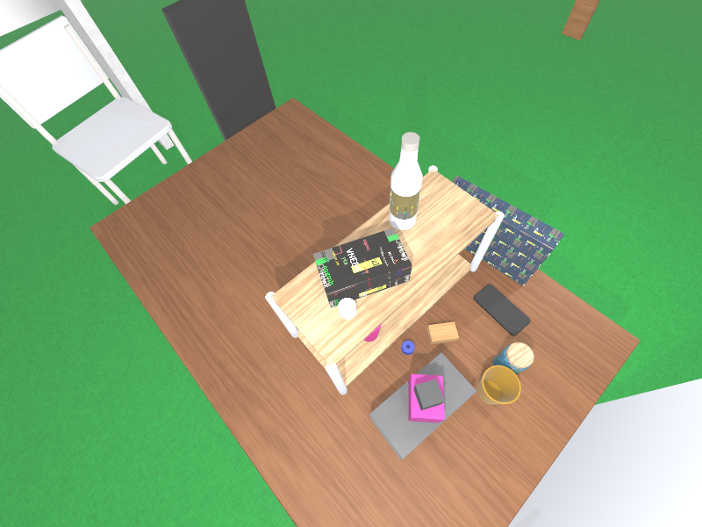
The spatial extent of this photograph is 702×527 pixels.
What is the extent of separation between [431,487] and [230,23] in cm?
164.2

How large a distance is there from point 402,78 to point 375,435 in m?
2.41

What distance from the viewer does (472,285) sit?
98.6cm

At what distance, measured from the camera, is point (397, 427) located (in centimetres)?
73.9

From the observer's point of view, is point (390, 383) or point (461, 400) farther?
point (390, 383)

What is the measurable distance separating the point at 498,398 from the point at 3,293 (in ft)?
7.93

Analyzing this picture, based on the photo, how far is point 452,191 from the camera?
83.0cm

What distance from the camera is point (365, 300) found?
71.4cm

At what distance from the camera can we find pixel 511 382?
796mm

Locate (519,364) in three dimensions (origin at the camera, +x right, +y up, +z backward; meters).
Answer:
(0.362, -0.218, -0.768)

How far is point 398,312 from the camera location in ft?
3.12

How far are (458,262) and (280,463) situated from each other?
2.236 ft

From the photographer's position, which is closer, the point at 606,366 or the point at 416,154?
the point at 416,154

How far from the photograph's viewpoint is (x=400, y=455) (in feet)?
2.34

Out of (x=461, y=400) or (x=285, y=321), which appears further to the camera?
(x=285, y=321)

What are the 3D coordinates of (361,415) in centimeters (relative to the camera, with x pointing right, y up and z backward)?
(2.4, -35.9, -84.7)

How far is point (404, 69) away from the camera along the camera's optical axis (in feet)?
8.39
